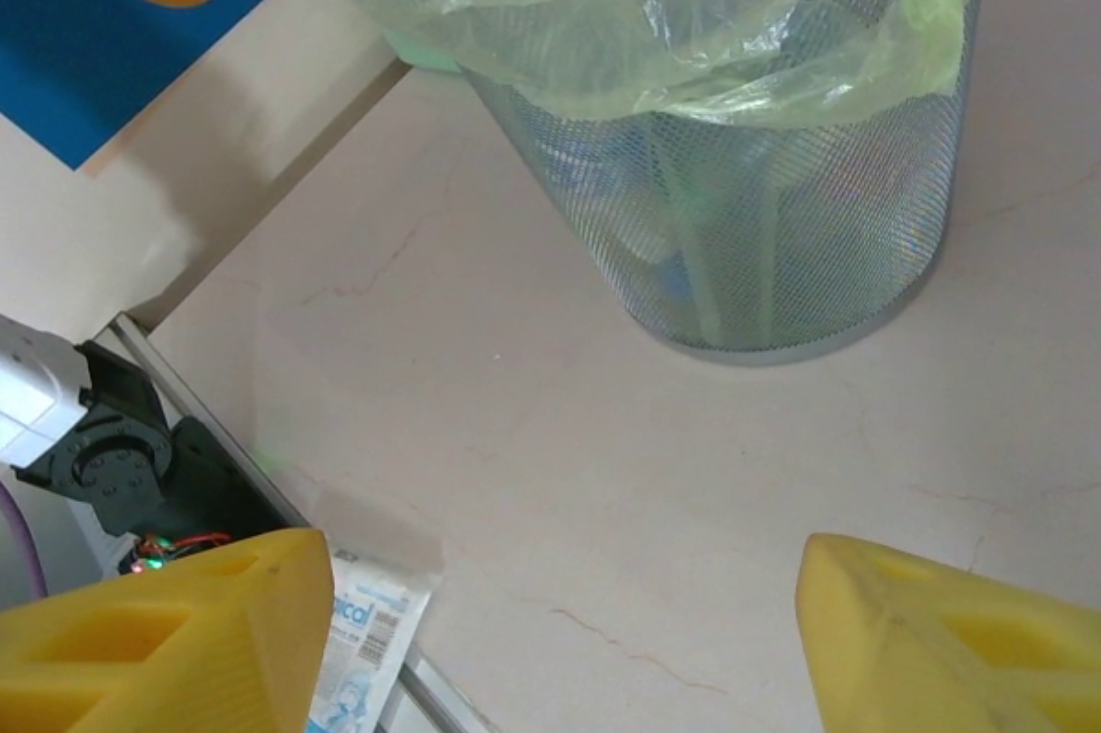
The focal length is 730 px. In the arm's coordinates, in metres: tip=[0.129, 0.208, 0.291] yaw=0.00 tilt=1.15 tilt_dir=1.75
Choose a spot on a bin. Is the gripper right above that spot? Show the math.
Bin: pixel (780, 221)
Where the gripper would land: below the picture
Gap right in the picture ≈ 0.040 m
Gap up in the picture ≈ 0.184 m
Picture right, in the arm's axes = (cos(yaw), sin(yaw)) = (cos(0.00), sin(0.00)) = (1.000, 0.000)
Picture up, in the arm's axes = (-sin(yaw), cos(yaw)) = (0.000, 1.000)
Move = gap right * picture right + gap up * picture up = 0.040 * (1.000, 0.000) + 0.184 * (0.000, 1.000) = (0.040, 0.184) m
Target = tip + move = (0.129, 0.208) + (0.040, 0.184) = (0.169, 0.392) m
Length of the move = sqrt(0.040^2 + 0.184^2) = 0.188 m
Lined up (within 0.02 m)? 0.188 >= 0.02, so no
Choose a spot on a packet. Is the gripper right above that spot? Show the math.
Packet: pixel (353, 662)
Where the gripper would land: below the picture
Gap right in the picture ≈ -0.233 m
Gap up in the picture ≈ 0.055 m
Picture right, in the arm's axes = (cos(yaw), sin(yaw)) = (cos(0.00), sin(0.00)) = (1.000, 0.000)
Picture up, in the arm's axes = (-sin(yaw), cos(yaw)) = (0.000, 1.000)
Move = gap right * picture right + gap up * picture up = -0.233 * (1.000, 0.000) + 0.055 * (0.000, 1.000) = (-0.233, 0.055) m
Target = tip + move = (0.129, 0.208) + (-0.233, 0.055) = (-0.104, 0.263) m
Length of the move = sqrt((-0.233)^2 + 0.055^2) = 0.239 m
Lined up (within 0.02 m)? 0.239 >= 0.02, so no
